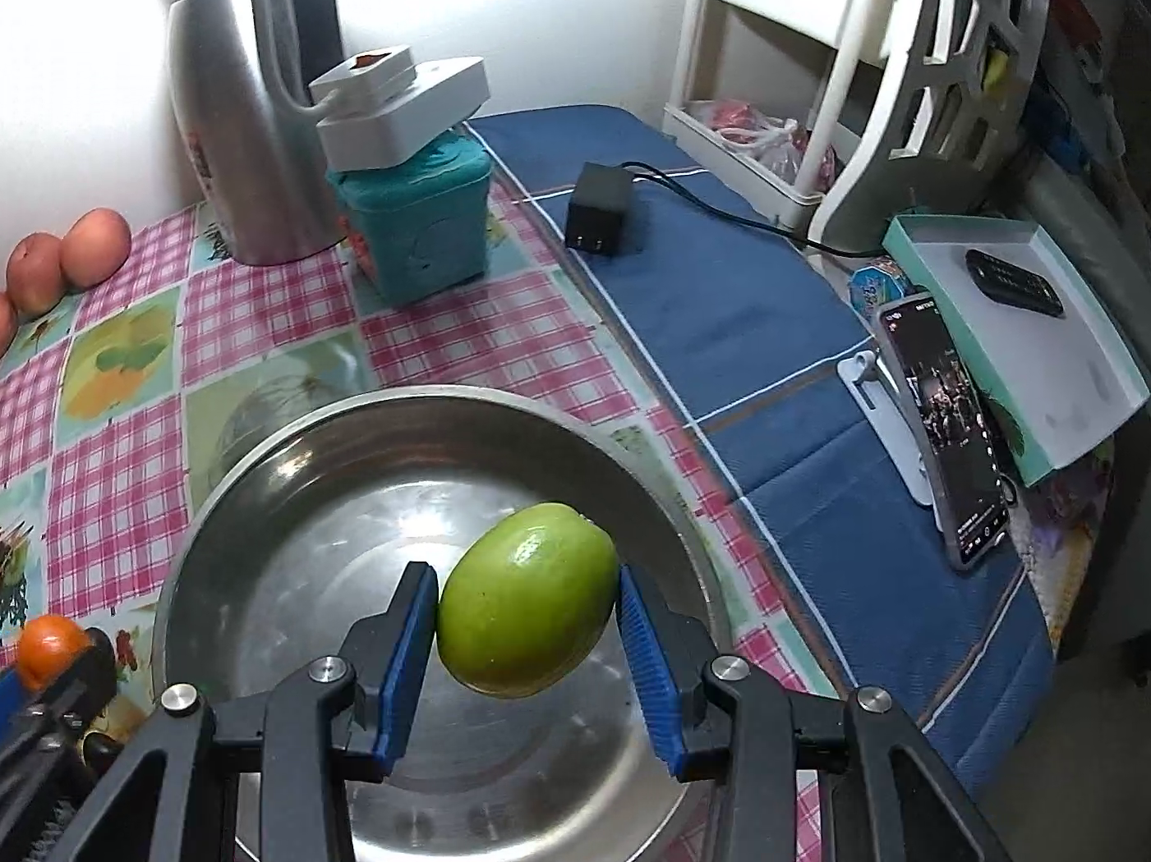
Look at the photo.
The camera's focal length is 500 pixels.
If the phone were stacked directly on top of the green fruit at (526, 601), which way would the phone have to shift sideways in the image: left or right? Answer: left
Which way, left or right in the image, would the green fruit at (526, 601) be shoved if the phone were pushed straight into it? Answer: left
Comparing closeness to the camera, which of these claims is a mistake: the green fruit at (526, 601) is nearer or the phone is nearer? Answer: the phone is nearer
